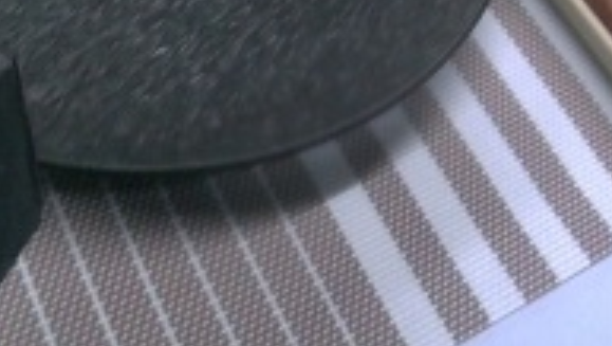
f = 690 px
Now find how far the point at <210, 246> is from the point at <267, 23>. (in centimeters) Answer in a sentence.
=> The Euclidean distance from the point at <267, 23> to the point at <210, 246> measures 6.2 centimeters.
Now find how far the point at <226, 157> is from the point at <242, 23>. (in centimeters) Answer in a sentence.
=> The Euclidean distance from the point at <242, 23> to the point at <226, 157> measures 4.5 centimeters.
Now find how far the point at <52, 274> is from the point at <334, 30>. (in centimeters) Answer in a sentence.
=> The Euclidean distance from the point at <334, 30> to the point at <52, 274> measures 9.6 centimeters.
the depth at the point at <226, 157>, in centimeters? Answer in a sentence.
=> The depth of the point at <226, 157> is 16.3 centimeters.
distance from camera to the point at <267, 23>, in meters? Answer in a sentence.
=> The distance between the lens and the point at <267, 23> is 0.188 meters.
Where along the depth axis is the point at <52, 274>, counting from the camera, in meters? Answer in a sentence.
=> The z-distance from the camera to the point at <52, 274> is 0.171 meters.
